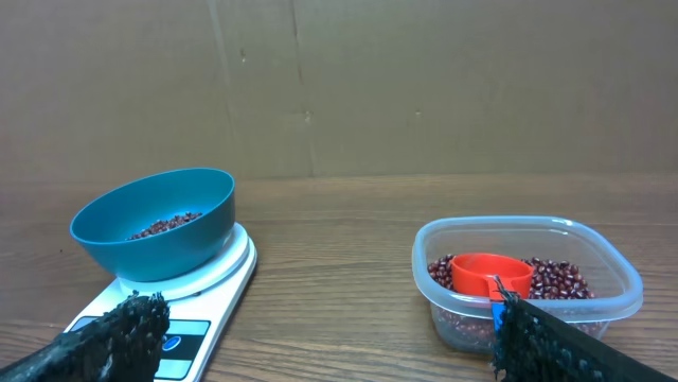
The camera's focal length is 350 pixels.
Fingertips to the tub at <593, 287>: how far? About 292 mm from the tub at <593, 287>.
left shift needed to align gripper with the scale at <228, 270>? Yes.
What distance lies between the bowl at <154, 216> and the tips of the gripper? Close to 420 mm.
